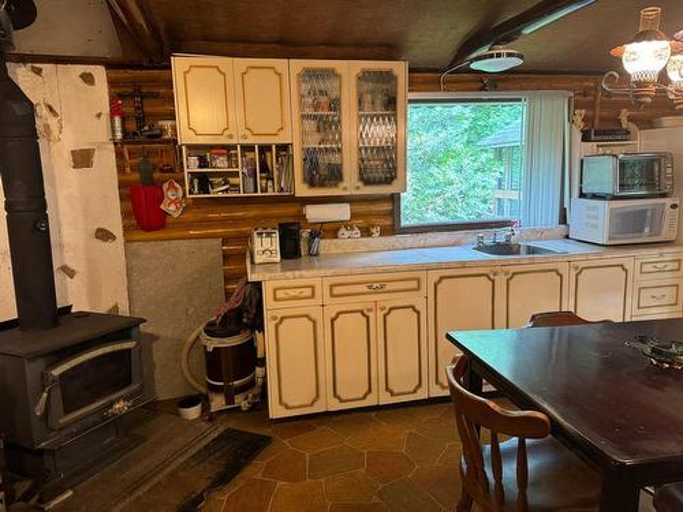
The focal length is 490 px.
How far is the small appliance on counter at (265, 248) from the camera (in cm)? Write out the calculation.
Edge pixels: (265, 228), (265, 264)
Physical size ≈ 22.2 cm
Apparent size = 264 - 228 = 36 px
Distance = focal length · physical size / apparent size = 490 · 22.2 / 36 = 302.2 cm
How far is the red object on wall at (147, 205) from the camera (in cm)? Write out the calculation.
Edge pixels: (147, 184), (147, 231)
Physical size ≈ 30.1 cm
Apparent size = 231 - 184 = 47 px
Distance = focal length · physical size / apparent size = 490 · 30.1 / 47 = 313.8 cm
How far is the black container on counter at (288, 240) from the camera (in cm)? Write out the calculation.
Edge pixels: (288, 222), (289, 259)
Physical size ≈ 24.5 cm
Apparent size = √((289 - 288)² + (259 - 222)²) = 37 px
Distance = focal length · physical size / apparent size = 490 · 24.5 / 37 = 324.5 cm
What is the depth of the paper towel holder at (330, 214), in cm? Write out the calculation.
Edge pixels: (304, 214), (351, 212)
Physical size ≈ 31.8 cm
Apparent size = √((351 - 304)² + (214 - 212)²) = 47 px
Distance = focal length · physical size / apparent size = 490 · 31.8 / 47 = 331.5 cm
